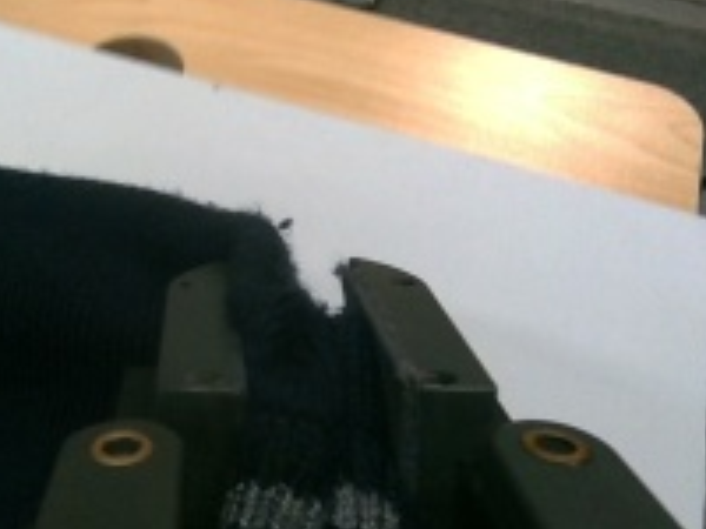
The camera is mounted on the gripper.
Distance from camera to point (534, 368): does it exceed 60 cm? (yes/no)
No.
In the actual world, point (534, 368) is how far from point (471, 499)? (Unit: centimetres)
18.3 cm.
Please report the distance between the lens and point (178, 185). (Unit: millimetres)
284 mm.
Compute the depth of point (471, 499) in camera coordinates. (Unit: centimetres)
8.0 cm.
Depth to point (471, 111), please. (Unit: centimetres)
36.0 cm.
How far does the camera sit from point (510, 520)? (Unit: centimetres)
7.1 cm.
